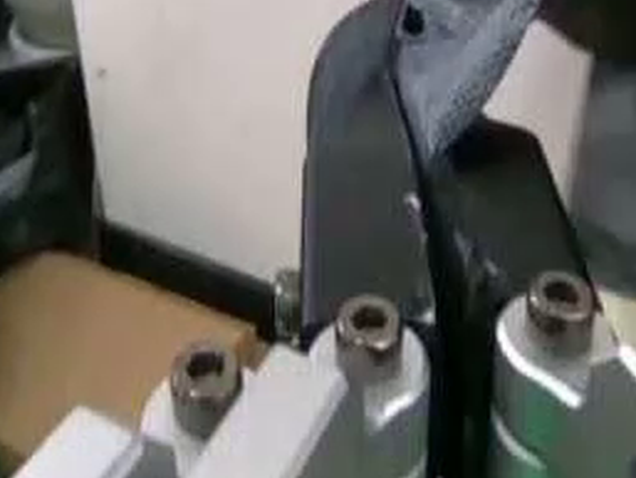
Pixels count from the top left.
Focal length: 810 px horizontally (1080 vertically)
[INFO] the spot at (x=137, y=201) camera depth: 90.8 centimeters
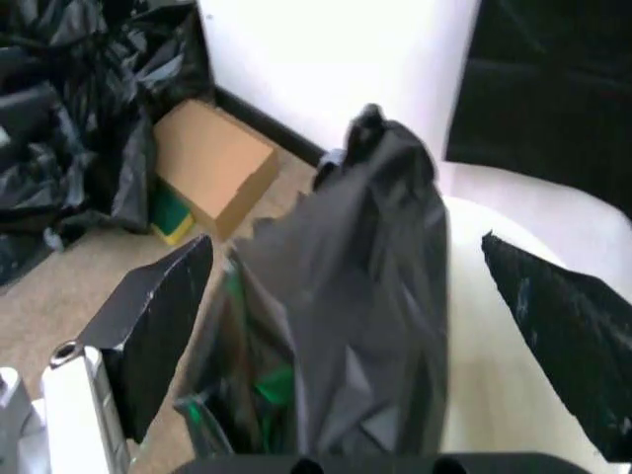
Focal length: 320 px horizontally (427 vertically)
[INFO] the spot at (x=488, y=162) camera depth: 44.0 centimeters
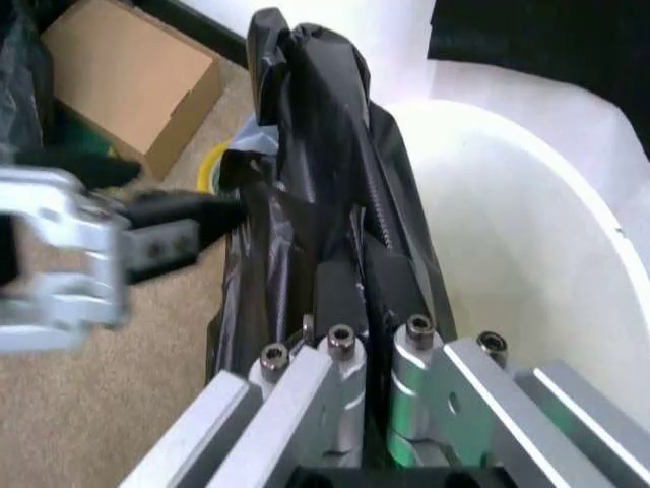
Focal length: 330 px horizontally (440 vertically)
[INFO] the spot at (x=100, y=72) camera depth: 55.4 centimeters
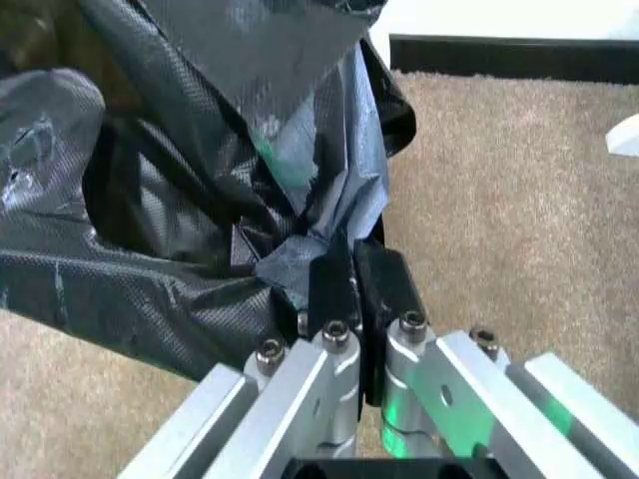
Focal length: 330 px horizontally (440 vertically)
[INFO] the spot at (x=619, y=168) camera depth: 43.4 centimeters
